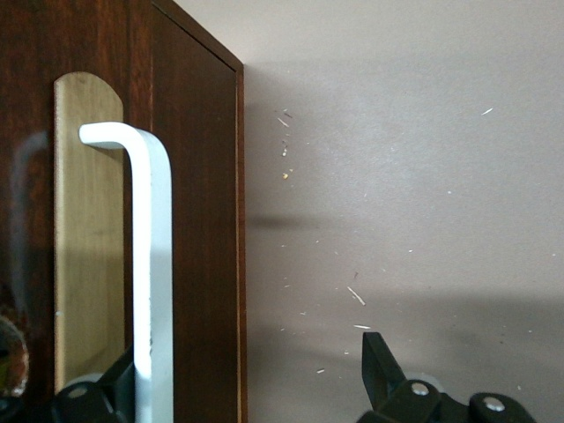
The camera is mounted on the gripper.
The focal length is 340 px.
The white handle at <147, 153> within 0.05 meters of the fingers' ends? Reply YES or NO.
NO
